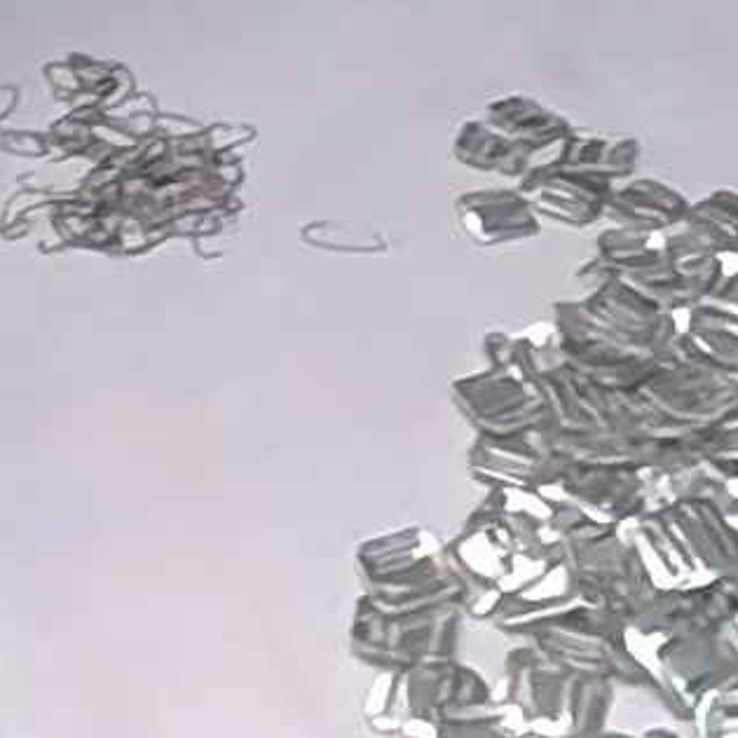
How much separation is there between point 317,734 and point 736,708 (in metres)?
0.134

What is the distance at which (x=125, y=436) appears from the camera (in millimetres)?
587

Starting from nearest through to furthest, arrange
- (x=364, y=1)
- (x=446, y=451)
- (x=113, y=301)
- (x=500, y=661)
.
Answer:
(x=500, y=661)
(x=446, y=451)
(x=113, y=301)
(x=364, y=1)

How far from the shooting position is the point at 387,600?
1.740ft

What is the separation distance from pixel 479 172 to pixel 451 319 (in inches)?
4.40

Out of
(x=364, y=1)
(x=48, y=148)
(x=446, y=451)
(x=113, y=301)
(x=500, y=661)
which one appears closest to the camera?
(x=500, y=661)

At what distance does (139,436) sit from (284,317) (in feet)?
0.275

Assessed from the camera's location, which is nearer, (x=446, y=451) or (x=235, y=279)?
(x=446, y=451)

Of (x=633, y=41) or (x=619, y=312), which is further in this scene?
(x=633, y=41)

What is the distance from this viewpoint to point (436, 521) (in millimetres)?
553

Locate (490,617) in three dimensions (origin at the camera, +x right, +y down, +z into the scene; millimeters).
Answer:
(42, 84, 528)

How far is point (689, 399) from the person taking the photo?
0.594 meters

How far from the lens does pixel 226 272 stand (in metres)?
0.661

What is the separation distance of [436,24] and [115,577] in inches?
14.90

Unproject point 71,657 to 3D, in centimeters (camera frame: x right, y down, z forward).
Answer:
(-10.1, 9.6, 52.3)

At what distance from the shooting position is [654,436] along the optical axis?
0.580m

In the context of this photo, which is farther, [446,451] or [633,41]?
[633,41]

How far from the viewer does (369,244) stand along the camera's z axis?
67.1 cm

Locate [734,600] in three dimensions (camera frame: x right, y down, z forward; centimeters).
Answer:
(12.4, 7.8, 52.3)

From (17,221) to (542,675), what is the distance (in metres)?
0.323

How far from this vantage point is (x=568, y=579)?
0.532 m

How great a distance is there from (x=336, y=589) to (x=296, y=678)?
35 mm

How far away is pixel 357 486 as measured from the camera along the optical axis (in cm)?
56.3
